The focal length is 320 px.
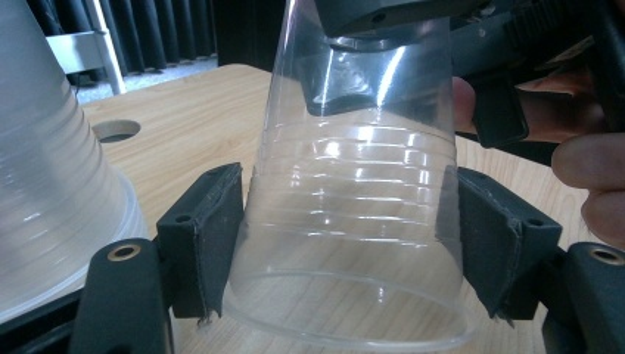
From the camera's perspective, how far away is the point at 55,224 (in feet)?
0.265

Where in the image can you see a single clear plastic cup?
(354,221)

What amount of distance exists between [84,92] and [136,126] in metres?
1.795

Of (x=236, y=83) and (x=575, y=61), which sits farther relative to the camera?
(x=236, y=83)

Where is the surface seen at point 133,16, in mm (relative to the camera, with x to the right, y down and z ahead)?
(-1056, -946, 1871)

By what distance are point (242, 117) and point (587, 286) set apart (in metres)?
0.349

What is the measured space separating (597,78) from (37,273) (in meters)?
0.185

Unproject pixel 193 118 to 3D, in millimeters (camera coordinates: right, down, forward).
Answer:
(-133, -66, 357)

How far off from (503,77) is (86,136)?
14.7cm

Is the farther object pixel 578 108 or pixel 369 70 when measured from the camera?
pixel 578 108

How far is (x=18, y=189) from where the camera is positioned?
0.238 ft

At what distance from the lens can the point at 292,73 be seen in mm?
83

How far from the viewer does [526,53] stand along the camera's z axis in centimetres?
12.3

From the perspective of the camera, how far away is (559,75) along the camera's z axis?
13.5cm

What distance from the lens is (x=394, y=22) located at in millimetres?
73

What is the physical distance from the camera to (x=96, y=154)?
0.302 feet

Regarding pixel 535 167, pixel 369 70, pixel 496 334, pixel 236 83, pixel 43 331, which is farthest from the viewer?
pixel 236 83

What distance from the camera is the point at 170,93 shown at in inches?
16.11
